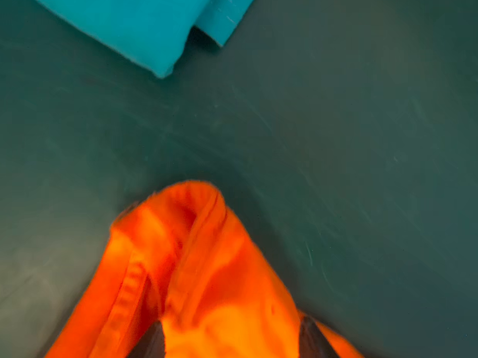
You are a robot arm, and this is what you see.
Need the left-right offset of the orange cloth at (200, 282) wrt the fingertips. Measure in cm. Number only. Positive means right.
-1.3
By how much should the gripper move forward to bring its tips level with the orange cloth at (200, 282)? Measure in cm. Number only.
2.5
